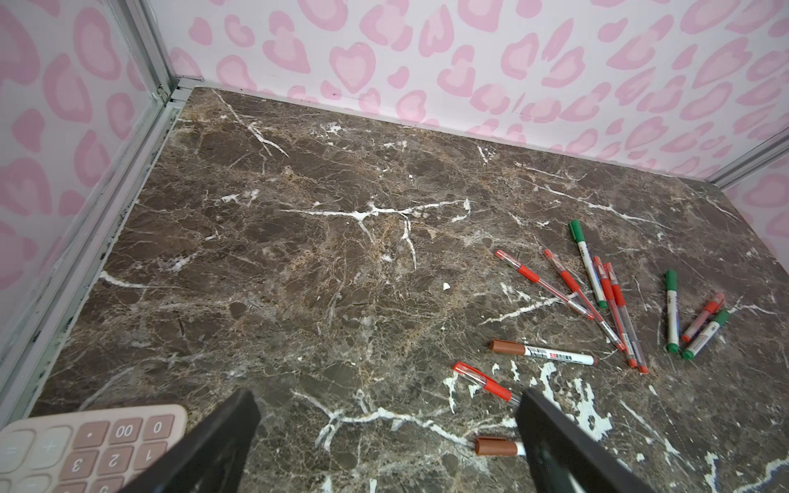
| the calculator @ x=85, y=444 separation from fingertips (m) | 0.255 |
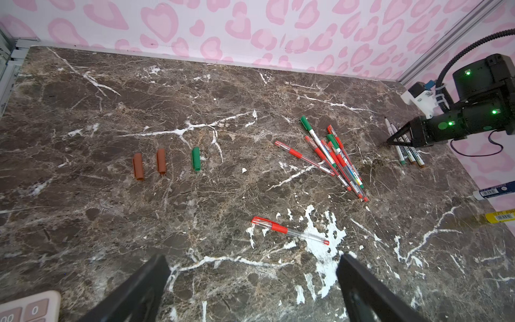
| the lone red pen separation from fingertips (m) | 0.244 |
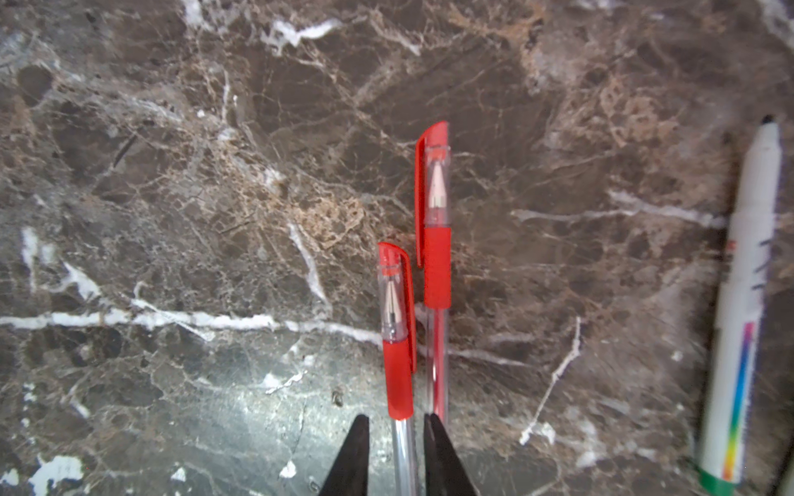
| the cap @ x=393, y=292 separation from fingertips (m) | 0.038 |
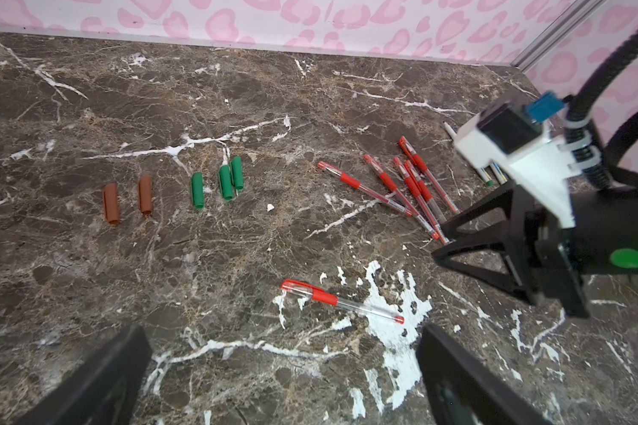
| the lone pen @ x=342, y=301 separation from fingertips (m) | 0.258 |
